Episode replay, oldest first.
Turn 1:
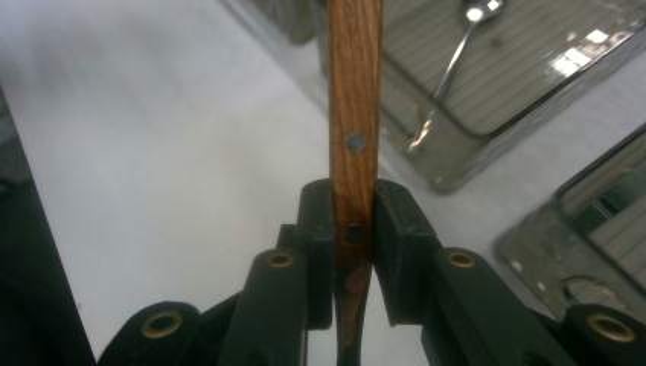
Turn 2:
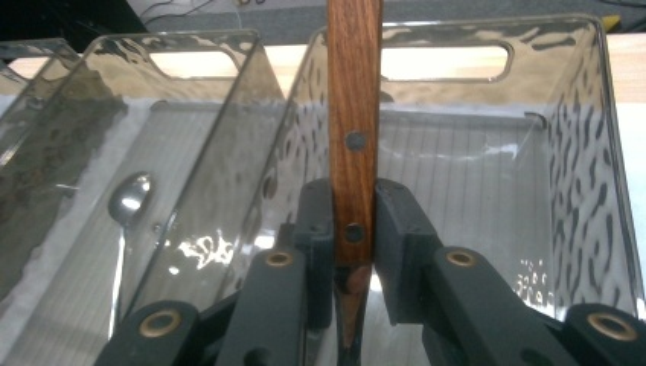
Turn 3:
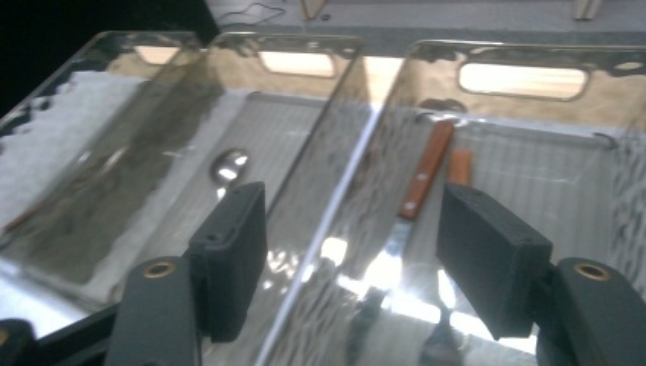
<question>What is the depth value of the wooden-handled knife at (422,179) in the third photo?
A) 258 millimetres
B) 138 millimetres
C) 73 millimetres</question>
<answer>A</answer>
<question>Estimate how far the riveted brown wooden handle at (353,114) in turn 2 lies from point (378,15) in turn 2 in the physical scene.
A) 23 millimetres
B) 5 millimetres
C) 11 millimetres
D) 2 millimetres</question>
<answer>A</answer>
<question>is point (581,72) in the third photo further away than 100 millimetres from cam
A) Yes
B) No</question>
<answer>A</answer>
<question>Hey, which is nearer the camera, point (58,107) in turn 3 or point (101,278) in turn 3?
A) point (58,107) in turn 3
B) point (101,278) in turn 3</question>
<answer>B</answer>
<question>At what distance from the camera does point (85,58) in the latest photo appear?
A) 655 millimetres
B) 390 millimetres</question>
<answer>B</answer>
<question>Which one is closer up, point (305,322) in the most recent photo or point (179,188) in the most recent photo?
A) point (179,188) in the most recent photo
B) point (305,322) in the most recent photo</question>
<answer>B</answer>
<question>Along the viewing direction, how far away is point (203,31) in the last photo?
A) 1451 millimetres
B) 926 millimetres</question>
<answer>A</answer>
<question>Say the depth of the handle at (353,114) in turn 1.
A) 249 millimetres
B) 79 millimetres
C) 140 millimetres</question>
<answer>B</answer>
